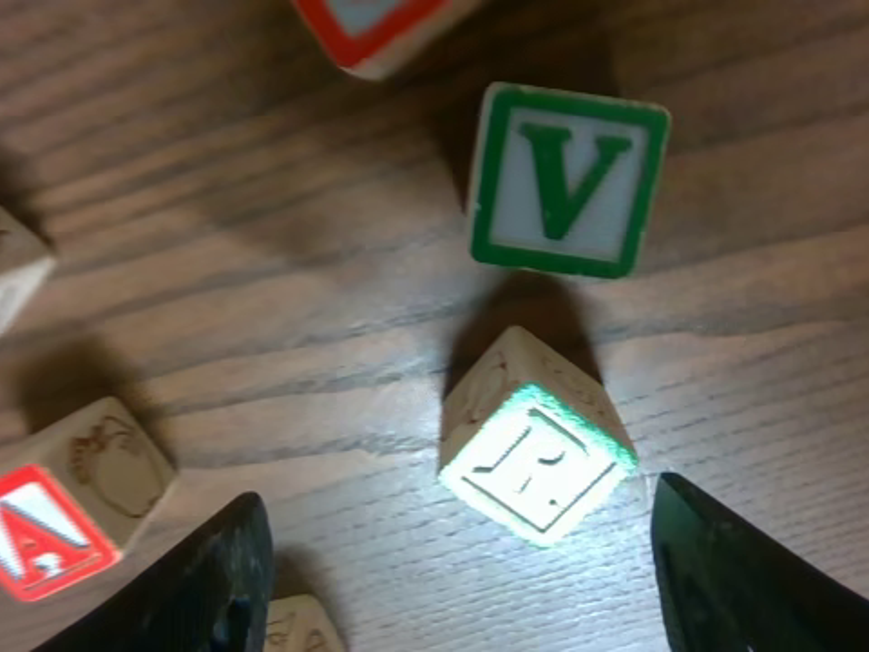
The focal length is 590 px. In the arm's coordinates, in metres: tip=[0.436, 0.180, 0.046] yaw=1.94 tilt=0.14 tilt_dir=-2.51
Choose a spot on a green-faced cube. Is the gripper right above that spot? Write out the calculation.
Green-faced cube: pixel (538, 455)
Going straight down, the gripper lands at: (450, 464)
Error right in the picture ≈ 0.017 m
Error up in the picture ≈ 0.003 m
Picture right, in the arm's axes = (cos(yaw), sin(yaw)) = (cos(1.94), sin(1.94)) = (-0.361, 0.933)
Picture up, in the arm's axes = (-sin(yaw), cos(yaw)) = (-0.933, -0.361)
Move = error right * picture right + error up * picture up = 0.017 * (-0.361, 0.933) + 0.003 * (-0.933, -0.361) = (-0.009, 0.015) m
Goal = tip + move = (0.436, 0.180) + (-0.009, 0.015) = (0.427, 0.195) m
Distance to move = sqrt((-0.009)^2 + 0.015^2) = 0.017 m
Lined up (within 0.02 m)? 0.017 < 0.02, so yes
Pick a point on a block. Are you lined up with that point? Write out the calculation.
Block: pixel (47, 518)
Going straight down, the gripper lands at: (450, 464)
Error right in the picture ≈ -0.087 m
Error up in the picture ≈ -0.016 m
Picture right, in the arm's axes = (cos(yaw), sin(yaw)) = (cos(1.94), sin(1.94)) = (-0.361, 0.933)
Picture up, in the arm's axes = (-sin(yaw), cos(yaw)) = (-0.933, -0.361)
Move = error right * picture right + error up * picture up = -0.087 * (-0.361, 0.933) + (-0.016) * (-0.933, -0.361) = (0.046, -0.075) m
Goal = tip + move = (0.436, 0.180) + (0.046, -0.075) = (0.482, 0.105) m
Distance to move = sqrt(0.046^2 + (-0.075)^2) = 0.088 m
Lined up (within 0.02 m)? 0.088 >= 0.02, so no
